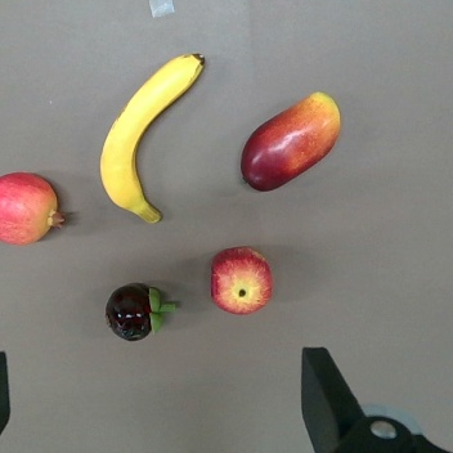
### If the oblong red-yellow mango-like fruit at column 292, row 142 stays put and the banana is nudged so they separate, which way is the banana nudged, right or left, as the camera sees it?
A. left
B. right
A

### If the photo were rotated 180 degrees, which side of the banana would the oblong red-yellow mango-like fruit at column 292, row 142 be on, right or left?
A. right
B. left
B

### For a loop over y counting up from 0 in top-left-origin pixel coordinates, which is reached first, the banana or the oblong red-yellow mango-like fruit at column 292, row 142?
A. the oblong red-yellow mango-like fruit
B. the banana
B

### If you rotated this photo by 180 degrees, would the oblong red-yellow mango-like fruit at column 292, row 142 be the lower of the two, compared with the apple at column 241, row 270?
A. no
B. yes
B

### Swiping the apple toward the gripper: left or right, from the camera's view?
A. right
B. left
B

